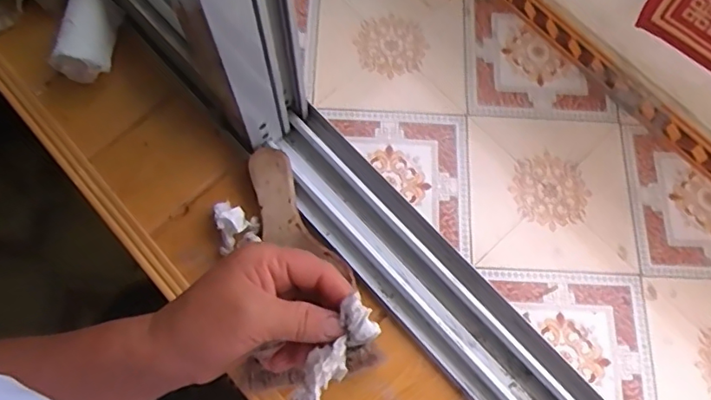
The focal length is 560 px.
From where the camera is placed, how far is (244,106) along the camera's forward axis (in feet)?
1.406

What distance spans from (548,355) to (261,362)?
23.1cm

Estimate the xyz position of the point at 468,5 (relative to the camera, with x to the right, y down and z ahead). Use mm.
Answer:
(325, -557, 1617)

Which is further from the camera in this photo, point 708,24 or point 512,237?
point 512,237

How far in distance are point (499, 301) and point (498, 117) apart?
1128mm

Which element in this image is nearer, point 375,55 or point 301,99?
point 301,99

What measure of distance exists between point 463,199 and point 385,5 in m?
0.604

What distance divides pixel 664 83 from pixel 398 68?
671 millimetres

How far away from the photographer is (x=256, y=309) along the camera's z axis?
12.44 inches

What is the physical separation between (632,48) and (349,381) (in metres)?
1.366

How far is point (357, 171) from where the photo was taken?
50.9 cm

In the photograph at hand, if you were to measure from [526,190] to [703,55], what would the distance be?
1.579 feet

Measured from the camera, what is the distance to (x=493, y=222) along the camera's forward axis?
1.425 m

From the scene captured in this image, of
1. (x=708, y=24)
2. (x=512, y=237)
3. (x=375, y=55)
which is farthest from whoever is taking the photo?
(x=375, y=55)

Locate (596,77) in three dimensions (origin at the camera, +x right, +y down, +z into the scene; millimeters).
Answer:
(659, -335, 1543)

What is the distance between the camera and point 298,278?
337 mm

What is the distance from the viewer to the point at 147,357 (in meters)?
0.322

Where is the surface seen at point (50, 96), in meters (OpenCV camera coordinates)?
(-0.282, -0.095, 0.522)

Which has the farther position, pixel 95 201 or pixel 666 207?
pixel 666 207

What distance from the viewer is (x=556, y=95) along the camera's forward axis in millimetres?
1538

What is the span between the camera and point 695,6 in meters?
1.147

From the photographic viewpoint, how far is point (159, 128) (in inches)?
20.01

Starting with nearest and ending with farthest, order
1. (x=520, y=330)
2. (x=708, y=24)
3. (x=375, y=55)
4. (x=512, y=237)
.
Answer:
(x=520, y=330)
(x=708, y=24)
(x=512, y=237)
(x=375, y=55)
